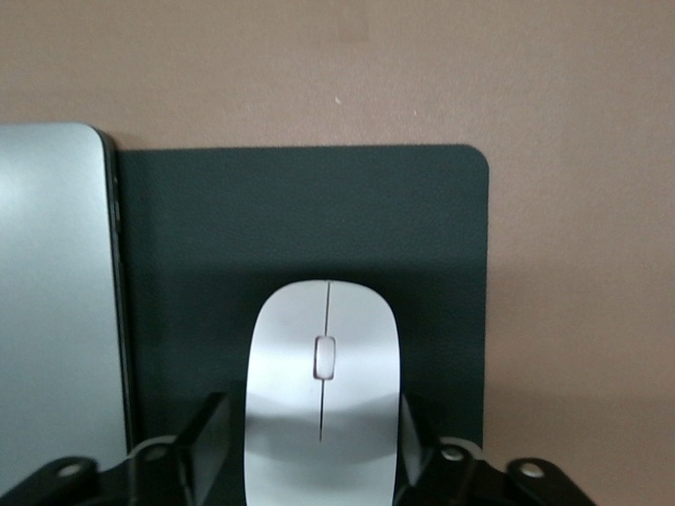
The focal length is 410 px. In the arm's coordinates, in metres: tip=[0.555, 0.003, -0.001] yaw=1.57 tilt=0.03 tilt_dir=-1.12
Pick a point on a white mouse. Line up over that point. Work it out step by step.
White mouse: at (322, 401)
Going straight down, the gripper lands at: (315, 412)
Offset right in the picture ≈ 0.005 m
Offset up in the picture ≈ 0.012 m
Picture right, in the arm's axes = (cos(yaw), sin(yaw)) = (cos(1.57), sin(1.57)) = (0.001, 1.000)
Picture up, in the arm's axes = (-sin(yaw), cos(yaw)) = (-1.000, 0.001)
Move = offset right × picture right + offset up × picture up = 0.005 × (0.001, 1.000) + 0.012 × (-1.000, 0.001) = (-0.012, 0.005) m
Target = tip + move = (0.555, 0.003) + (-0.012, 0.005) = (0.543, 0.008) m
Length of the move = √((-0.012)² + 0.005²) = 0.013 m
Lined up already (within 0.02 m)? 0.013 < 0.02, so yes
